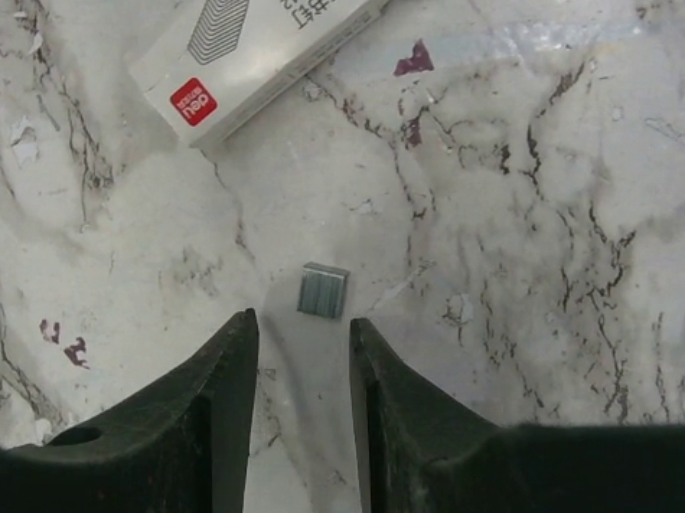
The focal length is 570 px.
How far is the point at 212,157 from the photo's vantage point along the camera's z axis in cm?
15.5

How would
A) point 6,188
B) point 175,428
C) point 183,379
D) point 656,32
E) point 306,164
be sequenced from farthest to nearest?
point 6,188, point 306,164, point 656,32, point 183,379, point 175,428

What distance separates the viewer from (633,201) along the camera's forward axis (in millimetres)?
130

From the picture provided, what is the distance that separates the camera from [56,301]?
178 mm

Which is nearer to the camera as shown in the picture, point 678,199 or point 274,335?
point 678,199

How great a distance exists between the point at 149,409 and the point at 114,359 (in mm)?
100

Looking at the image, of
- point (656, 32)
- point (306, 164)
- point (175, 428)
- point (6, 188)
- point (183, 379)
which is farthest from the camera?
point (6, 188)

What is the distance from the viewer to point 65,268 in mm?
175

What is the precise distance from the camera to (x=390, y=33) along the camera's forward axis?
0.450 ft

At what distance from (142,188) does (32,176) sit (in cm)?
4.0

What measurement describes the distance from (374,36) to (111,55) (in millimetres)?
76

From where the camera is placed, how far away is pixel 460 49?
5.27 inches

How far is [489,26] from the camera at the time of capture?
0.131 metres

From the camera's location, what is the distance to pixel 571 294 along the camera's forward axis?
137 millimetres

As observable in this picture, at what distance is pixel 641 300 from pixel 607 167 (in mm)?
32

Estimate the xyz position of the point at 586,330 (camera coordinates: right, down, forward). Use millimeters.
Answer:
(59, 18, 138)

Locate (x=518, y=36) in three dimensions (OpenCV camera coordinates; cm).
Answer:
(4.0, -5.0, 13.0)

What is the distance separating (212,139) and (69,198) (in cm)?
6.1

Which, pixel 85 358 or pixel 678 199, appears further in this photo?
pixel 85 358

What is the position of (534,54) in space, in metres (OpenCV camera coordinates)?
(0.044, -0.046, 0.130)

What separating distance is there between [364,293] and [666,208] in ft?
0.242

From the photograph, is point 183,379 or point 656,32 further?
point 656,32

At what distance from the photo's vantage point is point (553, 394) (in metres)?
0.143
